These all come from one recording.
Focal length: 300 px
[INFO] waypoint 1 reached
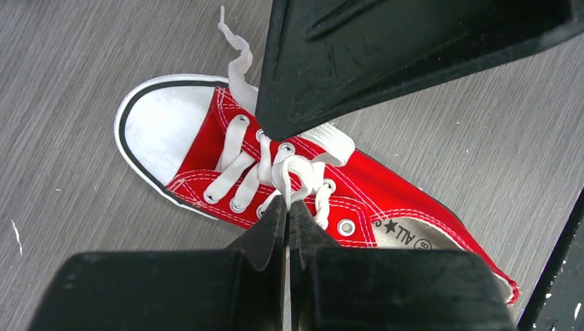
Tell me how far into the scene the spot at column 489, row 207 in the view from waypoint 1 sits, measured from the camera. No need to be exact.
Around 24 centimetres.
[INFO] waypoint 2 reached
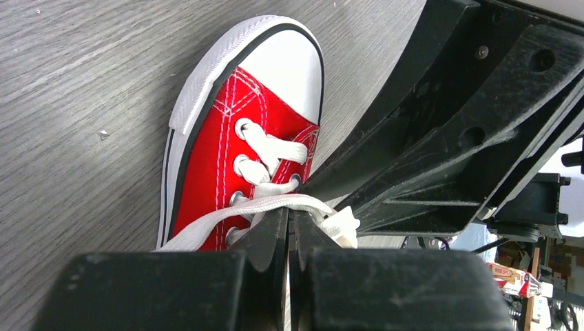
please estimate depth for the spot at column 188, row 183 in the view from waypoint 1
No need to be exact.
Around 17 centimetres.
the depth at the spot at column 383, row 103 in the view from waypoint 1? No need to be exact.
Around 23 centimetres.
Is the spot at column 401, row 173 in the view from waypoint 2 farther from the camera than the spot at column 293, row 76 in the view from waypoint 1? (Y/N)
Y.
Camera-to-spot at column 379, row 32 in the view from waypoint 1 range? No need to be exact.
Around 7 centimetres.
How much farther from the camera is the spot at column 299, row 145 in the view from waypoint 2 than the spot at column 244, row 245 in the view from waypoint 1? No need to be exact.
7 centimetres.
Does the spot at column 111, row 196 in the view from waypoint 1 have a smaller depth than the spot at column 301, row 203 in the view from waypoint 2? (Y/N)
N.
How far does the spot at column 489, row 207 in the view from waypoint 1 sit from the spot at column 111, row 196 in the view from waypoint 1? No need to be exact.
Around 29 centimetres.
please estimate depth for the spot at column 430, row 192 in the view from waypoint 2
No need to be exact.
Around 14 centimetres.
